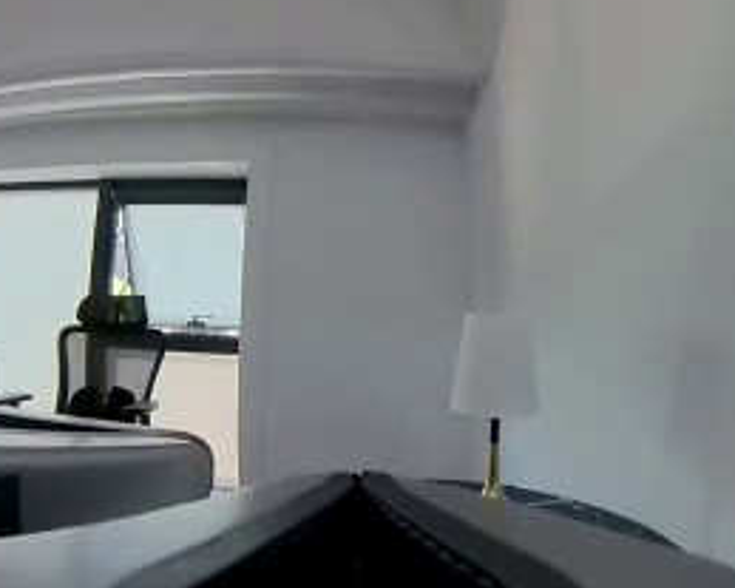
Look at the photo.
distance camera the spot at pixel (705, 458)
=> Approximately 0.53 meters.
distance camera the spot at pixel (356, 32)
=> Approximately 1.87 meters.
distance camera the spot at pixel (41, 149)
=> Approximately 1.99 meters.
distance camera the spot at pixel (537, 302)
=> Approximately 1.17 meters.
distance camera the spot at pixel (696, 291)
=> Approximately 0.57 meters.
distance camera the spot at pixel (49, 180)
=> Approximately 2.15 meters.
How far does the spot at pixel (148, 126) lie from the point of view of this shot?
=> Approximately 2.01 meters.
